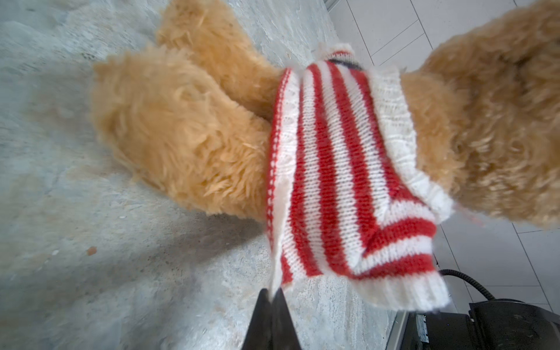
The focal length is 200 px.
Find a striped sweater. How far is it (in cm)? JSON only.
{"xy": [356, 209], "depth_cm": 7.7}
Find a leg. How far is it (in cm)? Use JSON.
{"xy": [189, 141], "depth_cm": 7.7}
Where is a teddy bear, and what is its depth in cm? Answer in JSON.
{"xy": [343, 153], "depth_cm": 8.2}
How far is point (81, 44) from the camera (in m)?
0.120
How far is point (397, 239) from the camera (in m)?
0.077
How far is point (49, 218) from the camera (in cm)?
8.9
